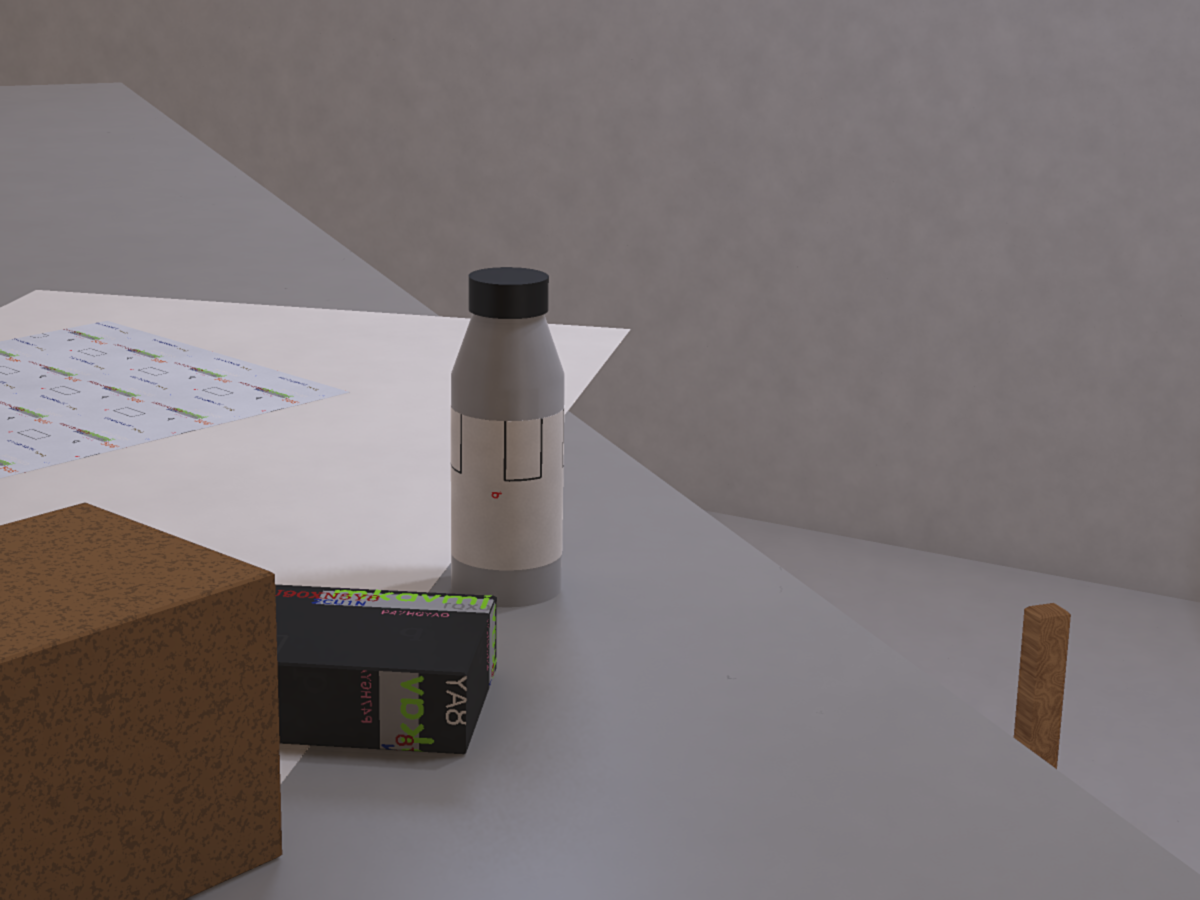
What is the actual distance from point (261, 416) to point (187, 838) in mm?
481

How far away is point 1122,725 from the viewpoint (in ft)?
9.509

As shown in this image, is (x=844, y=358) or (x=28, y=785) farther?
(x=844, y=358)

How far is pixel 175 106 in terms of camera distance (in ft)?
13.286

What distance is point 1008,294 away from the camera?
3369 mm

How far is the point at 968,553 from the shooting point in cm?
351.2

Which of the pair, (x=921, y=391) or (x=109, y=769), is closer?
(x=109, y=769)

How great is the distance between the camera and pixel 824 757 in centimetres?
69.8

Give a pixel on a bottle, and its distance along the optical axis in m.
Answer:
(507, 443), 0.800 m

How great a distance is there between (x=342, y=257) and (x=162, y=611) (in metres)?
0.862

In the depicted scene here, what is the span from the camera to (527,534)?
81.2 centimetres

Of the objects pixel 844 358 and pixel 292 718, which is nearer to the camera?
pixel 292 718

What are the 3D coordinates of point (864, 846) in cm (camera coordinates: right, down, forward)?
(7.9, 11.8, 63.9)

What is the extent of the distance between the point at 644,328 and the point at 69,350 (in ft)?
8.376

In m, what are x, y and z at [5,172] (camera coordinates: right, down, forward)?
(-0.467, -0.218, 1.692)

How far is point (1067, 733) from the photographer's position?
9.416 feet

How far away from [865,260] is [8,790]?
9.858 feet

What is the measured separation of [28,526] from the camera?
63.1 cm
